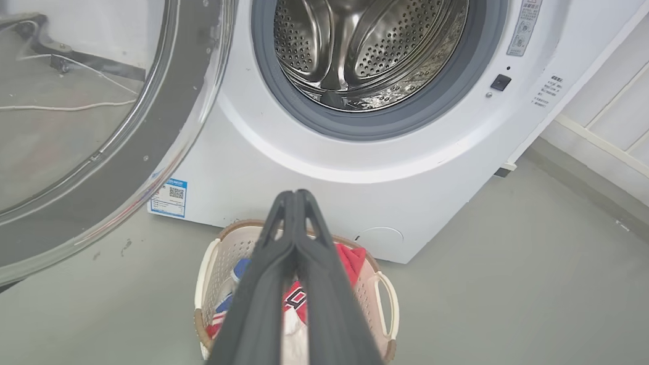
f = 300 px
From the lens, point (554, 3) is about 39 cm away.
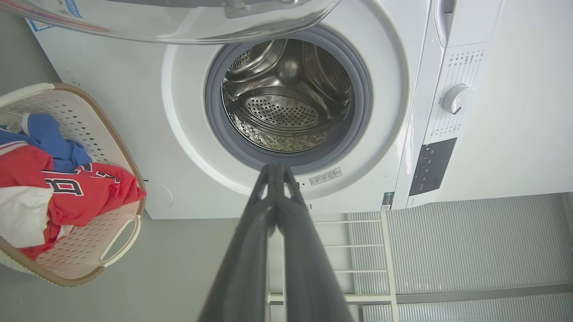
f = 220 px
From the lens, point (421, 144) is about 48 cm away.
